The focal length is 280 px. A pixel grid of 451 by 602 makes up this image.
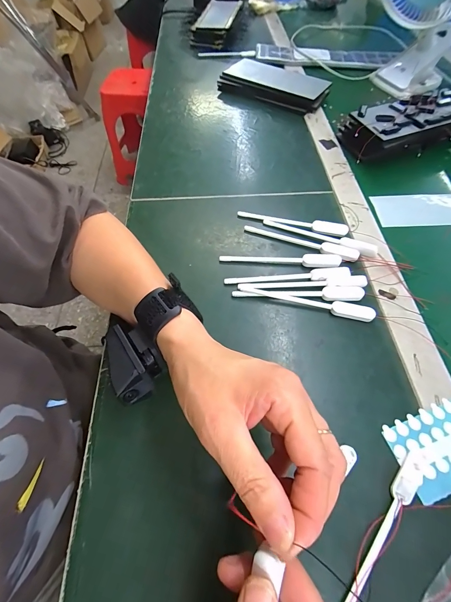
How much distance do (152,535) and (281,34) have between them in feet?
3.349

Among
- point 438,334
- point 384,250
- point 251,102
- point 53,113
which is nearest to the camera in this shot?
point 438,334

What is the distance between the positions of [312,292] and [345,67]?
608 millimetres

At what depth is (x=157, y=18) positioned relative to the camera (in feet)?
3.916

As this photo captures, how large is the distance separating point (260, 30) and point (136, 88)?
2.265 ft

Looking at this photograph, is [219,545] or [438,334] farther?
[438,334]

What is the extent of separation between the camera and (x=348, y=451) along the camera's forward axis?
24.3 cm

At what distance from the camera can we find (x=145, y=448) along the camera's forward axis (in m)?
0.251

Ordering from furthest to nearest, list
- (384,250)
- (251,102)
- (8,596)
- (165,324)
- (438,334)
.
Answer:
(251,102), (384,250), (438,334), (8,596), (165,324)

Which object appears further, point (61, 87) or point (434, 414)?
point (61, 87)

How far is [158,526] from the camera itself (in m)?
0.225

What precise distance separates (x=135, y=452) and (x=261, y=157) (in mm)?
437

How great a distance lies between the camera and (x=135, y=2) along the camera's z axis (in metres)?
1.203

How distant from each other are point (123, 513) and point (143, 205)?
35.2 centimetres

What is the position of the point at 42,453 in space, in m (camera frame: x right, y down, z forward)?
(-0.161, 0.133, 0.253)

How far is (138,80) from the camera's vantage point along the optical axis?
3.951 ft

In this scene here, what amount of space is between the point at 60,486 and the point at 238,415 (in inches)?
9.40

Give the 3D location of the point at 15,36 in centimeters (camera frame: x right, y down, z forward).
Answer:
(-113.4, -142.8, 144.2)

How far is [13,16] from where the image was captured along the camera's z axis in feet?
4.396

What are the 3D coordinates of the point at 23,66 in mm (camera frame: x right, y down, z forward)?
(-951, -1109, 1266)

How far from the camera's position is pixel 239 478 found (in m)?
0.148

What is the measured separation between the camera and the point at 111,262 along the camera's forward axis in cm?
25.7

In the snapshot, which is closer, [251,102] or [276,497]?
[276,497]
